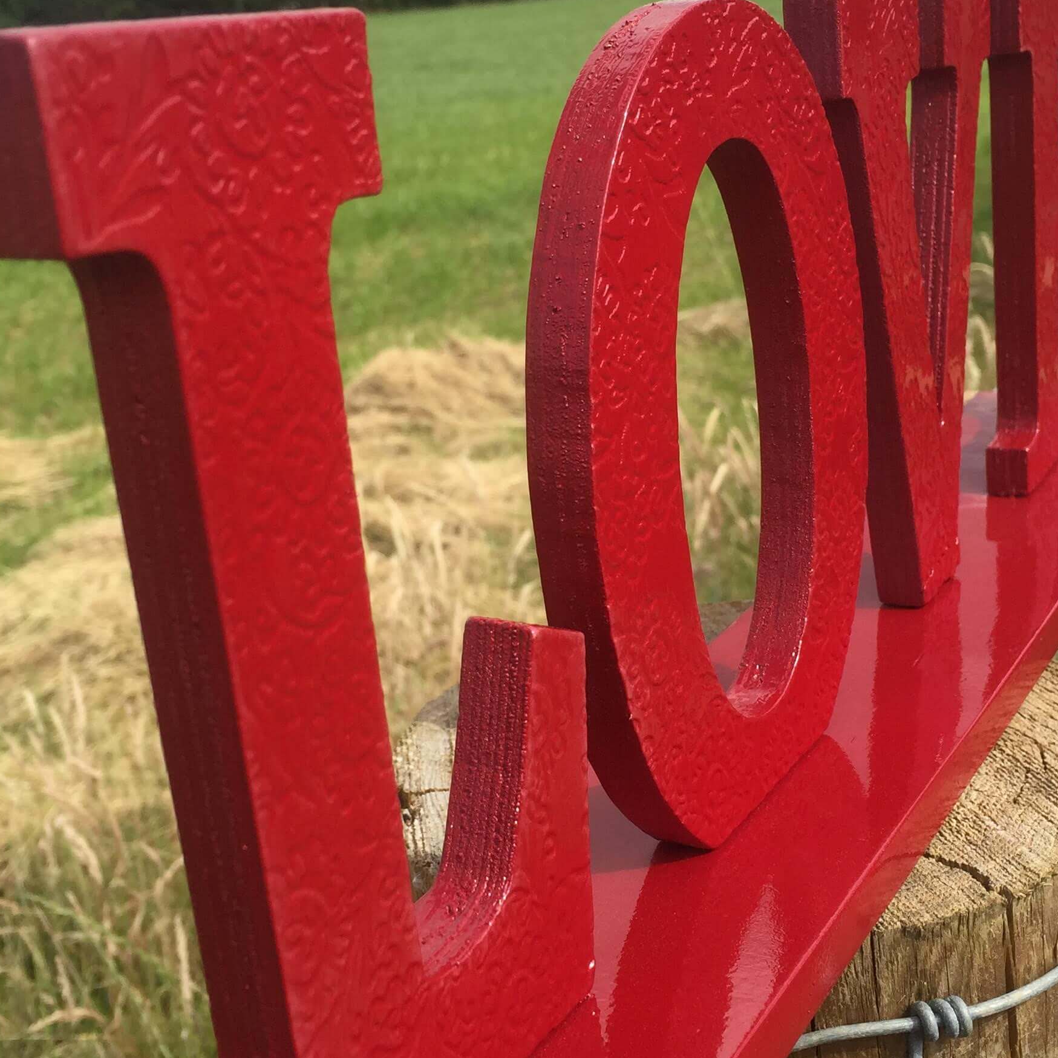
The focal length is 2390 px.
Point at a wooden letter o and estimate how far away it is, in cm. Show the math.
Location: (633, 406)
Edge pixels: (686, 3), (698, 844)
Size in the image = √((698 - 686)² + (844 - 3)²) = 841 px
True size ≈ 12.5 cm
Distance from the camera = focal length × true size / size in the image = 2390 × 12.5 / 841 = 35.5 cm
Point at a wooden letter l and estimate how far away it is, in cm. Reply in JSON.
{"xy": [282, 633], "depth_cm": 34.9}
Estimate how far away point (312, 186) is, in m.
0.349
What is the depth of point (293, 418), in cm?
34.9
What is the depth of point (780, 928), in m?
0.356
